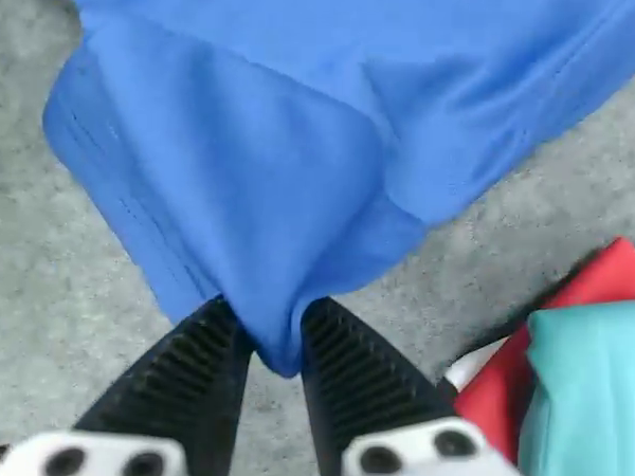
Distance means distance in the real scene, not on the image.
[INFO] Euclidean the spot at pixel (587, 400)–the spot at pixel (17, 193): 0.225 metres.
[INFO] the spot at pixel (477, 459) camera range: 0.075 metres.
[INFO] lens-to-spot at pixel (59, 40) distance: 0.174 metres.
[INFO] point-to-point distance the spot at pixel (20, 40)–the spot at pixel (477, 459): 0.196 metres.
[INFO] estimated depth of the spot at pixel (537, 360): 0.167 metres.
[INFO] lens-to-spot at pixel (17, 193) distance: 0.191 metres.
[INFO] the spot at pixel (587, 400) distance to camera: 0.165 metres.
